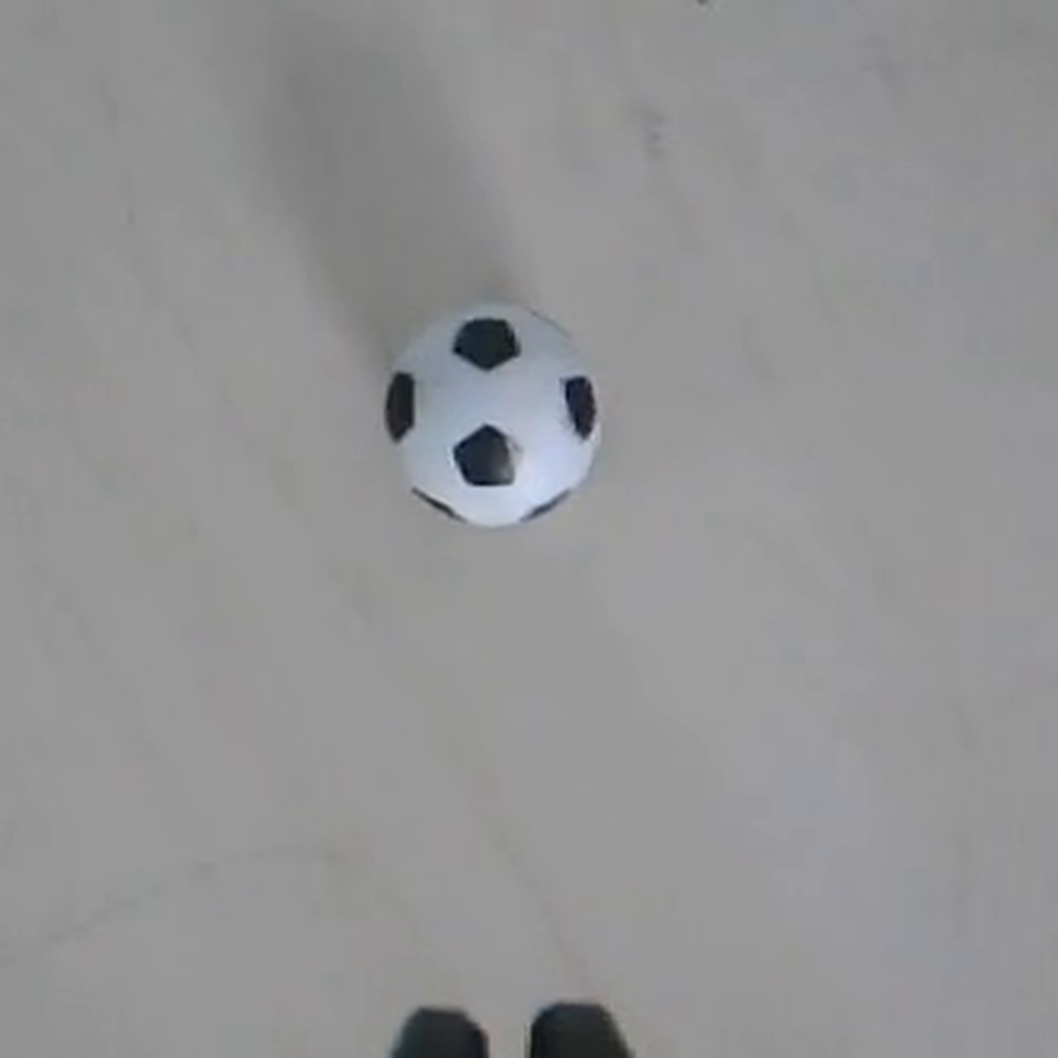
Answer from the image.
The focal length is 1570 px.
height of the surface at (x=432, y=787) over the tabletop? 0 millimeters
